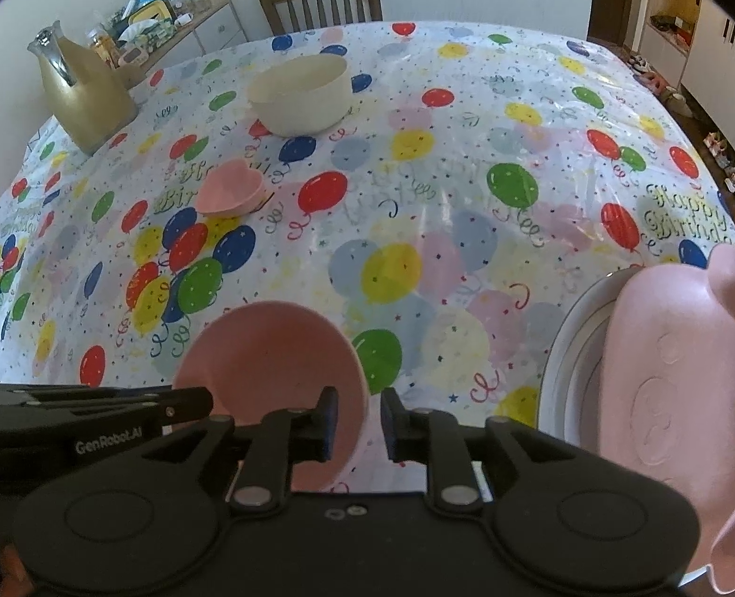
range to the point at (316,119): 31.9cm
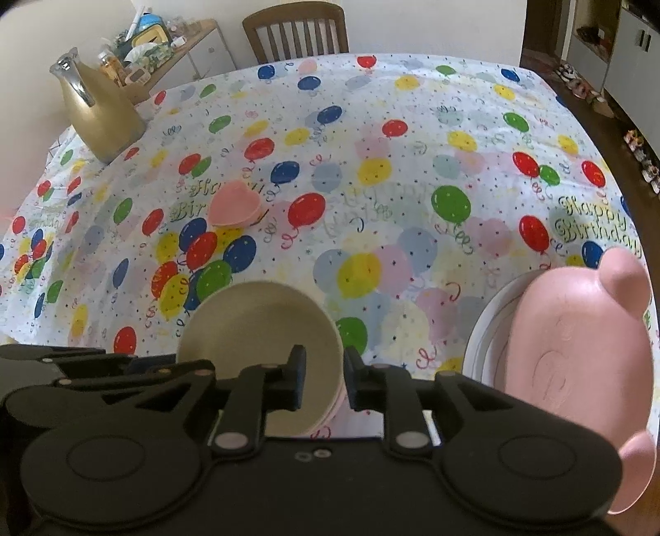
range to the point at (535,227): 28.2cm
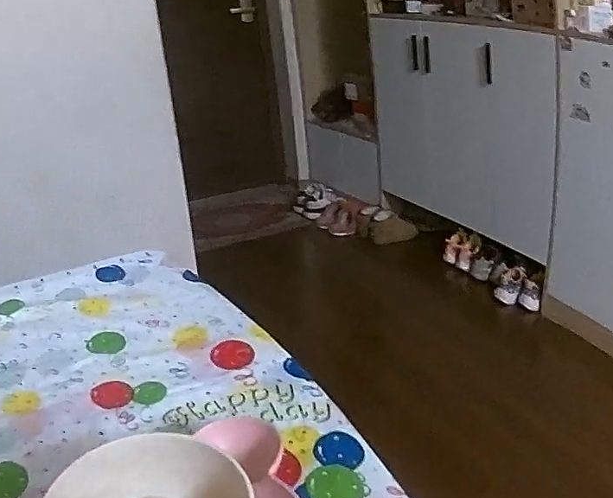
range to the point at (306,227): 306.9cm
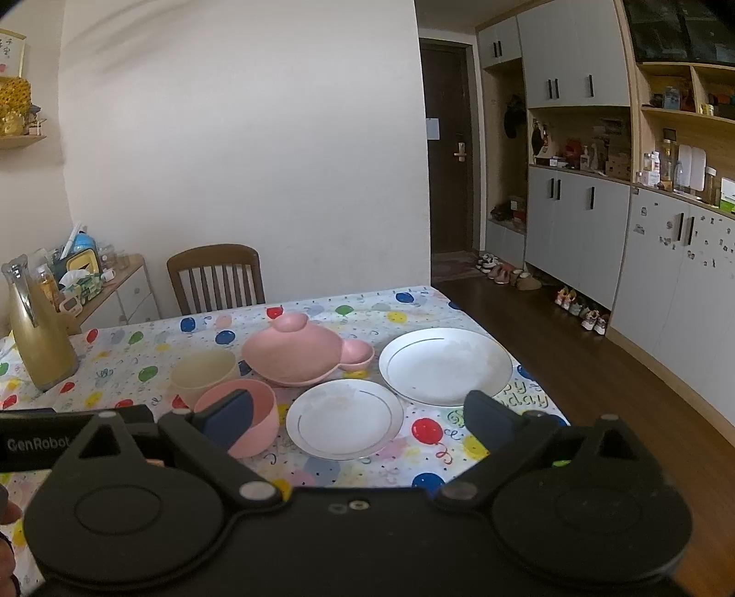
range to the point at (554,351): 175.6cm
